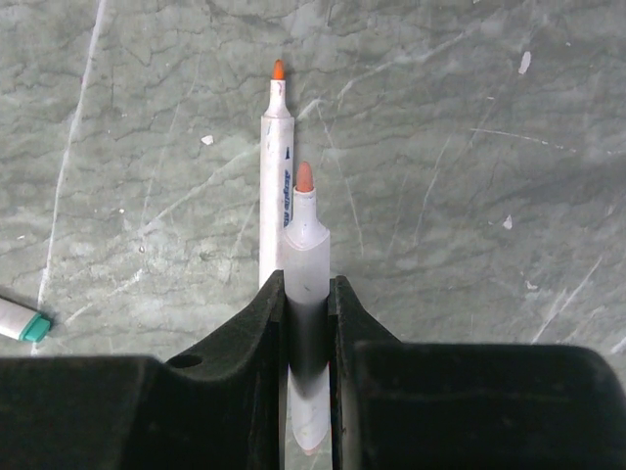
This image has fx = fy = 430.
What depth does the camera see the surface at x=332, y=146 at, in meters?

Looks like 0.173 meters.

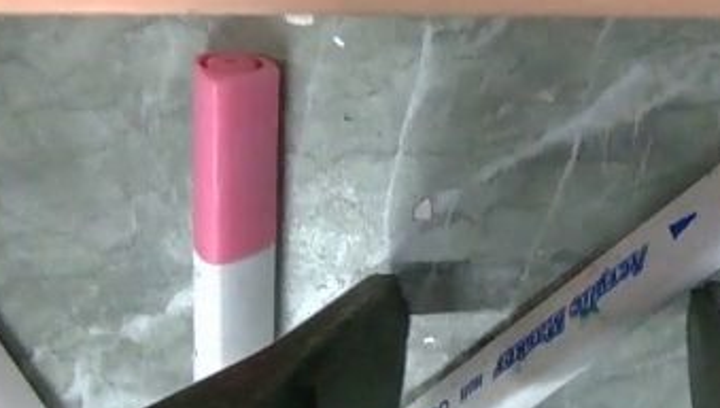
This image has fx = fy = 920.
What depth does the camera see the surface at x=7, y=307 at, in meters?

Looks like 0.178 meters.

